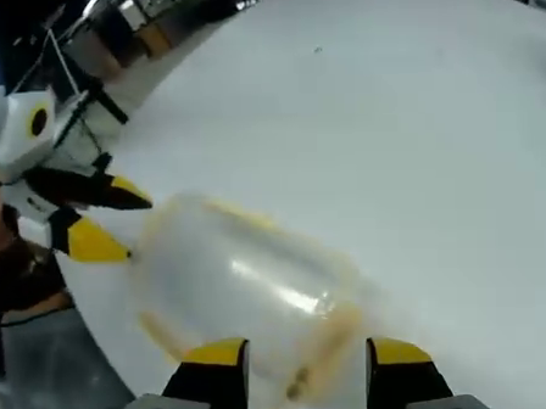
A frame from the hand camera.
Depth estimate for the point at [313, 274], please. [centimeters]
20.8
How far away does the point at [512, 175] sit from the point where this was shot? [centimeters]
16.6
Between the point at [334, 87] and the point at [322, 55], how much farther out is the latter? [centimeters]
5.9
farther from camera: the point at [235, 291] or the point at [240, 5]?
point at [240, 5]
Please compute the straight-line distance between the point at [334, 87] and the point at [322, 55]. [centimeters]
10.9
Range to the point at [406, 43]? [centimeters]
32.3
